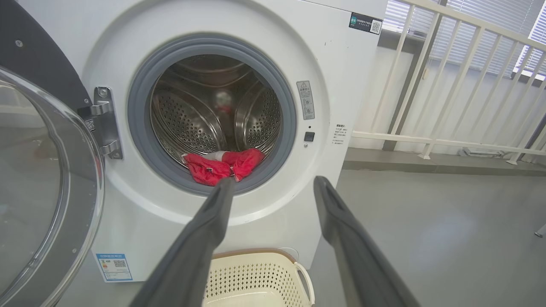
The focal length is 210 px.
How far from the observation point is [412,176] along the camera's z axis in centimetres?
137.8

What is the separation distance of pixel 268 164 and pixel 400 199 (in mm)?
963

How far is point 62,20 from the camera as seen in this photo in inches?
11.56

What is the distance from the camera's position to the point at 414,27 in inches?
46.75

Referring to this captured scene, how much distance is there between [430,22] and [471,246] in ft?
3.93

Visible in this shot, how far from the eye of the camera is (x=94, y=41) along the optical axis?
315mm

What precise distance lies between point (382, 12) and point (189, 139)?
2.265 feet

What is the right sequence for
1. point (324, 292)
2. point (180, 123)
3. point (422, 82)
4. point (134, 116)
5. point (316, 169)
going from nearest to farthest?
point (134, 116)
point (316, 169)
point (324, 292)
point (180, 123)
point (422, 82)

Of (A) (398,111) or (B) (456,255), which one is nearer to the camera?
(B) (456,255)

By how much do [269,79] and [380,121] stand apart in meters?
1.37

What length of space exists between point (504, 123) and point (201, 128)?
224.7cm

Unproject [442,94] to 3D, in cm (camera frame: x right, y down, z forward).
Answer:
(119.5, -37.6, 142.9)

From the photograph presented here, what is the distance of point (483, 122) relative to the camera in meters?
1.54

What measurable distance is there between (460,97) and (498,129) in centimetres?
55.2

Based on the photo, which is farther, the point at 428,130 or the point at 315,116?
the point at 428,130

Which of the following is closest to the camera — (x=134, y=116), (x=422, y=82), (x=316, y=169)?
(x=134, y=116)

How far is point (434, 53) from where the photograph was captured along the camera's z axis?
1253 millimetres

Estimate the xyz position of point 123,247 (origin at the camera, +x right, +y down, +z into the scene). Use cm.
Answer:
(-35.9, 23.9, 48.6)

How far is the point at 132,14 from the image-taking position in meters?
0.32

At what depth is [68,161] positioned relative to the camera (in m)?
0.27

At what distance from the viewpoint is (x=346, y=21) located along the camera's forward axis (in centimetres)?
37.3

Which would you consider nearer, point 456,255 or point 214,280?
point 214,280

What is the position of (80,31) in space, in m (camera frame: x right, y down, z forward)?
(-0.298, -0.182, 0.305)
